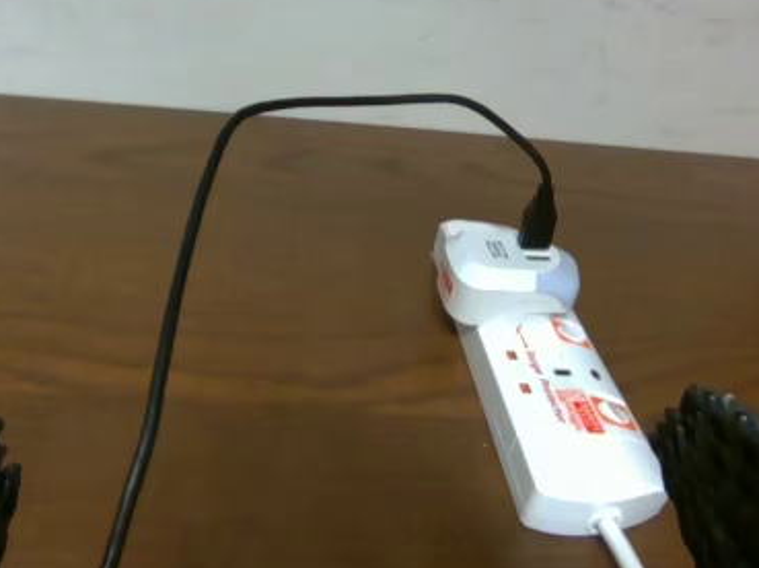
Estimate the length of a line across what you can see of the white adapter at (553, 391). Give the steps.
Physical span: about 15.9 cm
Edges: (493, 225), (607, 541)
Span in the image = sqrt((607 - 493)^2 + (541 - 225)^2) = 336 px
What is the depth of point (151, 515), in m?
0.265
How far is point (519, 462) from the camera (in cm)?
28.3
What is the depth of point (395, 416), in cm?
32.0
